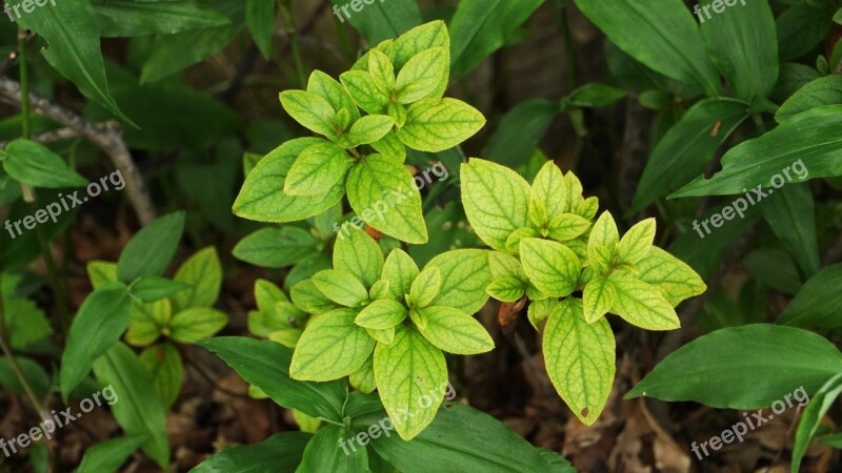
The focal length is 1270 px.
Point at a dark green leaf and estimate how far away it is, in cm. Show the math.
Pixel: (277, 375)
Opposite edges: (198, 342), (341, 411)
Size in pixels = √((341 − 198)² + (411 − 342)²) = 159 px
Actual size ≈ 7.4 cm
Distance from the camera = focal length × actual size ÷ size in pixels = 1270 × 7.4 ÷ 159 = 59.1 cm
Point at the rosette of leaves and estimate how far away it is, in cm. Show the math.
Pixel: (572, 272)
Opposite edges: (477, 159), (614, 373)
Size in pixels = √((614 − 477)² + (373 − 159)²) = 254 px
Actual size ≈ 11.2 cm
Distance from the camera = focal length × actual size ÷ size in pixels = 1270 × 11.2 ÷ 254 = 56.0 cm
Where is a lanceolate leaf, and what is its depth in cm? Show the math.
Pixel: (579, 358)
Opposite edges: (566, 299), (593, 423)
Size in pixels = √((593 − 566)² + (423 − 299)²) = 127 px
Actual size ≈ 5.5 cm
Distance from the camera = focal length × actual size ÷ size in pixels = 1270 × 5.5 ÷ 127 = 55.0 cm
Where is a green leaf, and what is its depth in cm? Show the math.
Pixel: (779, 156)
Opposite edges: (669, 196), (840, 130)
Size in pixels = √((840 − 669)² + (196 − 130)²) = 183 px
Actual size ≈ 8.2 cm
Distance from the camera = focal length × actual size ÷ size in pixels = 1270 × 8.2 ÷ 183 = 56.9 cm
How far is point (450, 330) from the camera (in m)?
0.565
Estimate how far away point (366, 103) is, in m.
0.572
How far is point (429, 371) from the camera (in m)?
0.561
